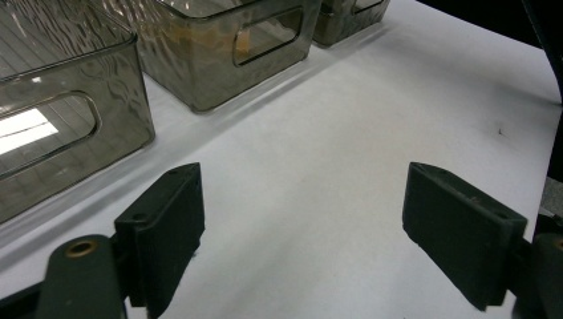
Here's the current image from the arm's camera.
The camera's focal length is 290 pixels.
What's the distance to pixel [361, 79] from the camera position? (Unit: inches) about 11.9 inches
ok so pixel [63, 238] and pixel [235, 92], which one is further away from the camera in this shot pixel [235, 92]
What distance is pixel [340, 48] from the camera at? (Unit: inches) about 13.3 inches
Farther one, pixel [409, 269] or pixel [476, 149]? pixel [476, 149]
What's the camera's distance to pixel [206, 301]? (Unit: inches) about 5.7 inches
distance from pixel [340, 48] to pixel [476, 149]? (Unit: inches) about 7.1 inches
